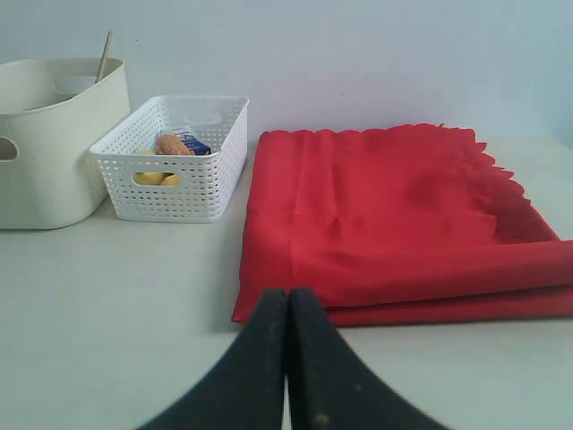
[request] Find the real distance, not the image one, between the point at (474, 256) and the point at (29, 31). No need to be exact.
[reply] 652mm
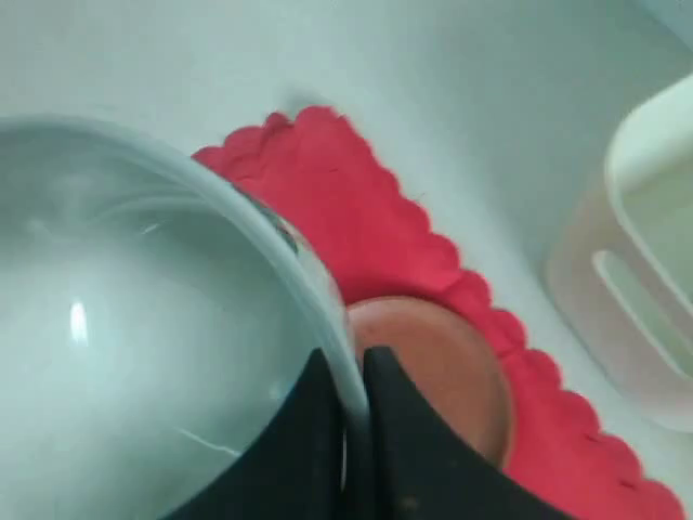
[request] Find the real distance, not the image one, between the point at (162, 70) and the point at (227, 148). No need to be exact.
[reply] 107mm
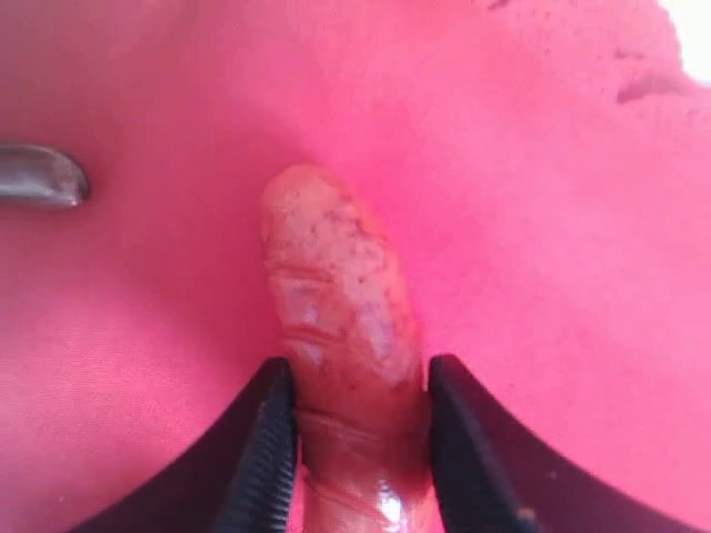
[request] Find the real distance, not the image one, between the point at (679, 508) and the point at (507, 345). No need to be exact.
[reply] 55mm
